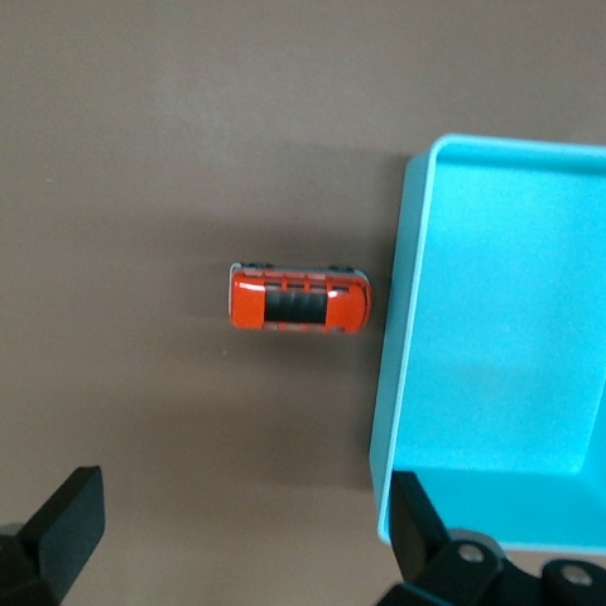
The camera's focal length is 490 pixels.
Prompt: With x growing to the right, is centre_x minus the box at pixel (530, 400)'s x less than zero?
Response: yes

Prompt: Which image direction, right or left, takes a centred tool away from the box at pixel (530, 400)?
Response: left

